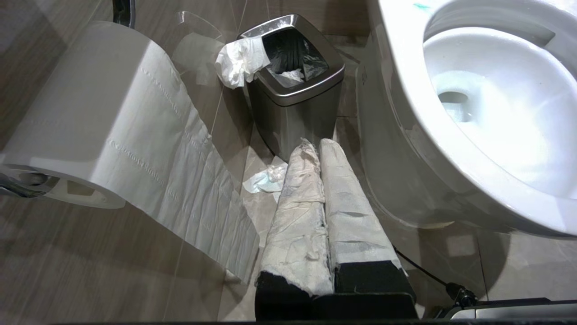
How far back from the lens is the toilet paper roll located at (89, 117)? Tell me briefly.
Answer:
Estimated at 15.9 cm.
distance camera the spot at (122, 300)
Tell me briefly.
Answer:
32.0 cm, roughly.
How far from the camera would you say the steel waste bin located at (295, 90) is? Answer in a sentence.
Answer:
It's roughly 58.2 cm from the lens.
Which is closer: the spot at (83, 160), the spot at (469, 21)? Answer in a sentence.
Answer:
That would be the spot at (83, 160).
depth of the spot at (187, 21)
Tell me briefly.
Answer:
Looks like 45.0 cm.
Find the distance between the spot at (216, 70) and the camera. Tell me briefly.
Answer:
Depth: 57.2 cm.
